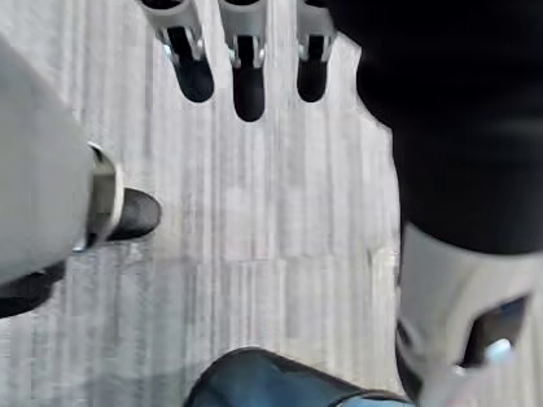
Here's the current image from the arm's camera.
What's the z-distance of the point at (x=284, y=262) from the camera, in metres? Approximately 0.598 m
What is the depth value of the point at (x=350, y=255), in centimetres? Approximately 65.8 cm
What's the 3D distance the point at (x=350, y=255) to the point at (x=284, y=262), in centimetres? Approximately 12.9 cm
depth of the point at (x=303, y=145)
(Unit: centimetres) Approximately 63.0 cm
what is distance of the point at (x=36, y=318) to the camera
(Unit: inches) Approximately 17.8 in
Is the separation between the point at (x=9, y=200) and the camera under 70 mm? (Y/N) N
